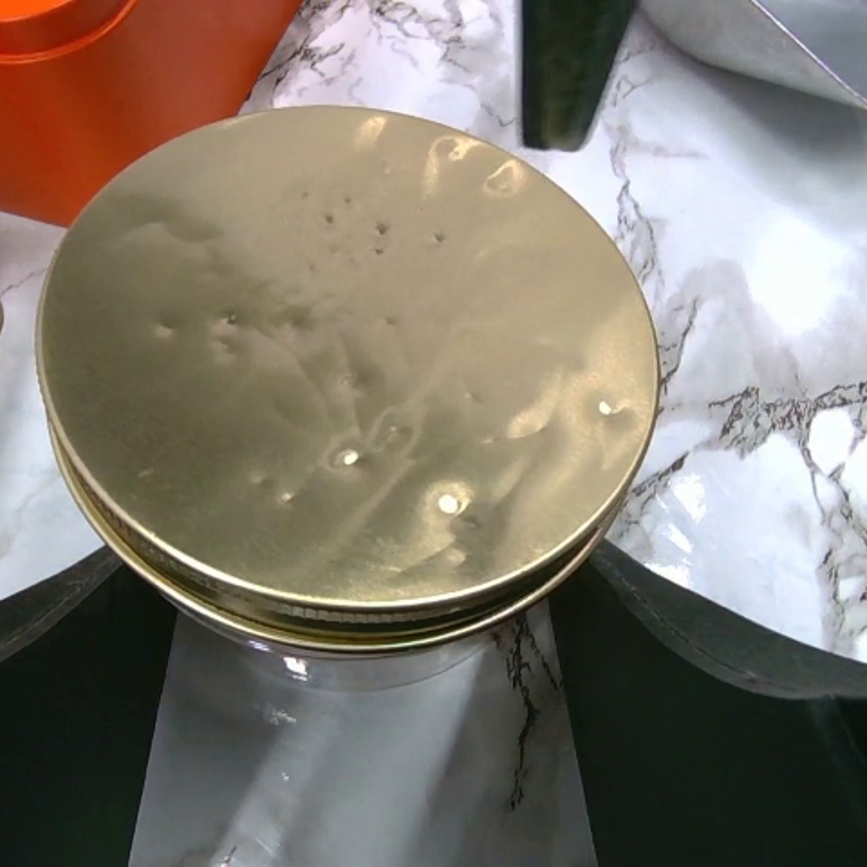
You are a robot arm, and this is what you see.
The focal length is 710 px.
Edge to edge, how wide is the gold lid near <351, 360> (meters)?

Best guess: 0.078 meters.

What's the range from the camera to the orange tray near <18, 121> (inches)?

The camera is 6.2 inches from the orange tray near <18, 121>.

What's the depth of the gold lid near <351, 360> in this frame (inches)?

That's 3.6 inches.

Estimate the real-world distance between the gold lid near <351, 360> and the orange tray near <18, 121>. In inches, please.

approx 4.8 inches

